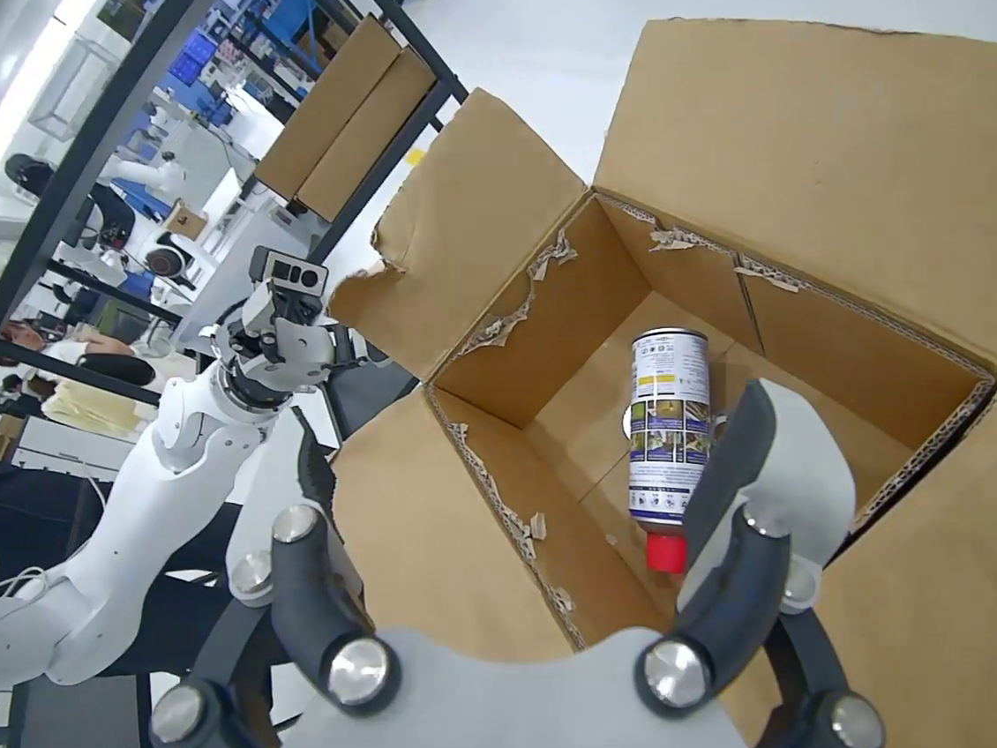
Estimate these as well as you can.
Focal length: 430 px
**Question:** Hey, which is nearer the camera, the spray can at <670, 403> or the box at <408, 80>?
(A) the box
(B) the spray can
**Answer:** B

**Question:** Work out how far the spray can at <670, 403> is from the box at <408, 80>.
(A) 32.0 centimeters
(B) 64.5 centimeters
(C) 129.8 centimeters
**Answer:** B

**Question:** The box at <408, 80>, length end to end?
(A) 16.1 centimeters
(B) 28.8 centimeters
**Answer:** B

